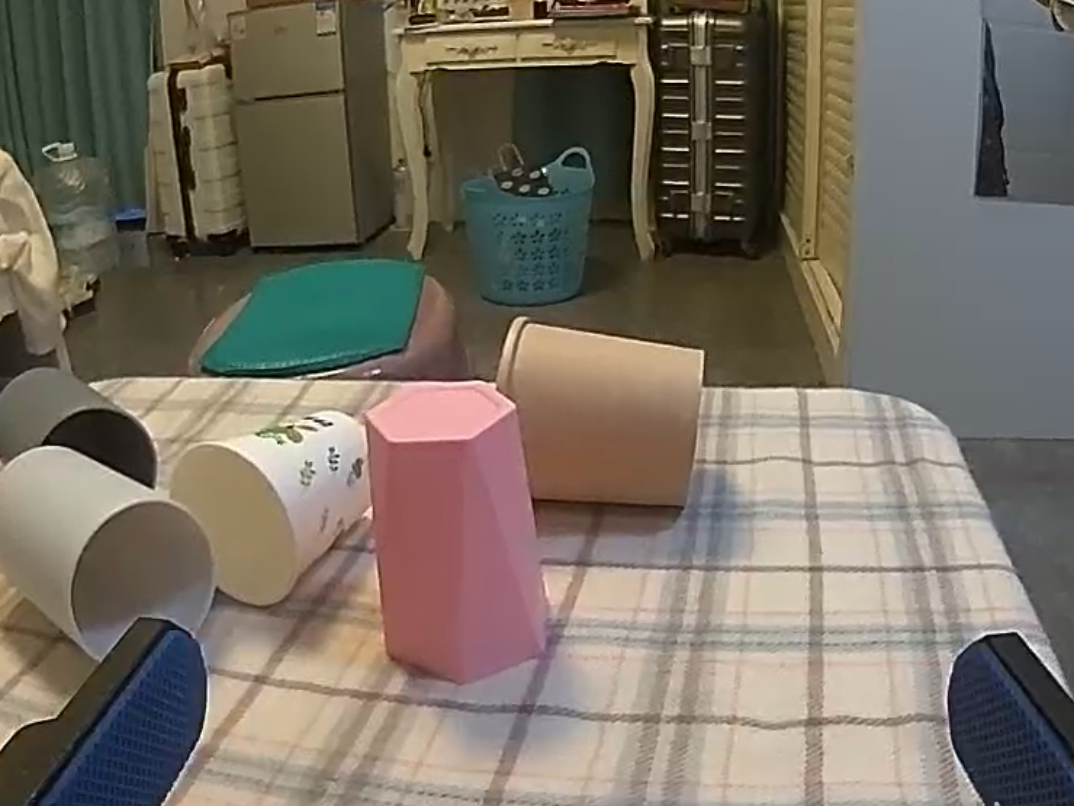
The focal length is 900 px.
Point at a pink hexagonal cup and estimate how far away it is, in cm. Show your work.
Position in the image: (465, 612)
Edges: (441, 384), (471, 680)
Size in pixels = √((471 - 441)² + (680 - 384)²) = 298 px
Real size ≈ 10.9 cm
Distance from the camera = focal length · real size / size in pixels = 900 · 10.9 / 298 = 32.9 cm
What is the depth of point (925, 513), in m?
0.40
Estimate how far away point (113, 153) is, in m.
3.21
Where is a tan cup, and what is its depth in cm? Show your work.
Position in the image: (610, 408)
Edges: (587, 502), (604, 334)
Size in pixels = √((604 - 587)² + (502 - 334)²) = 169 px
Real size ≈ 7.6 cm
Distance from the camera = focal length · real size / size in pixels = 900 · 7.6 / 169 = 40.5 cm
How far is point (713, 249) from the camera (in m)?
2.68
